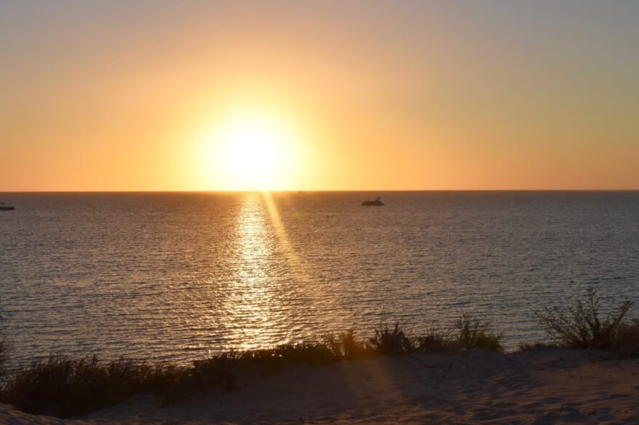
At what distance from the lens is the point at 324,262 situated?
5856cm

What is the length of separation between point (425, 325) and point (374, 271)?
20811 mm

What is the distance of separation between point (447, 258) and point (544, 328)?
30.7m

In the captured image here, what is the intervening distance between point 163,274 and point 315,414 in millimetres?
38133

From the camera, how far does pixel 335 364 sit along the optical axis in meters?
15.2

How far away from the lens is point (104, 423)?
10861mm

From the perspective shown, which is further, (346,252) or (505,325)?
(346,252)

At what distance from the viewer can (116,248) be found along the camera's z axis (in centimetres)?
6847

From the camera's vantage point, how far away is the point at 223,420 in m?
12.0

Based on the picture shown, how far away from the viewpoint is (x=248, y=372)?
14697mm

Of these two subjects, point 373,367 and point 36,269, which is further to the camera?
point 36,269

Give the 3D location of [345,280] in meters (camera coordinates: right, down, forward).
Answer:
(1.51, 4.09, 45.74)

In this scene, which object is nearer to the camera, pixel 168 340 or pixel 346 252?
pixel 168 340

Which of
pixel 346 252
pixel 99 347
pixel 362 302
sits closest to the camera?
pixel 99 347

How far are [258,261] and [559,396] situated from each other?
49571 mm

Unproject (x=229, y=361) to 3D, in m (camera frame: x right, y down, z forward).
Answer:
(-1.79, 2.95, 14.77)

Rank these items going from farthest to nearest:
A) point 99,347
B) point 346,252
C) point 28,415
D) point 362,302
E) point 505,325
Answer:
point 346,252
point 362,302
point 505,325
point 99,347
point 28,415

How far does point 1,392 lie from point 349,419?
6.37 m

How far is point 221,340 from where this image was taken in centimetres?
2682

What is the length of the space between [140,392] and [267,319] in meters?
17.3

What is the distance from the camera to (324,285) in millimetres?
43561

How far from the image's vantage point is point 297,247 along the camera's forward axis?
246 ft

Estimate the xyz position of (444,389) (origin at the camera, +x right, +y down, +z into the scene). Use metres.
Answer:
(2.01, 2.90, 12.56)
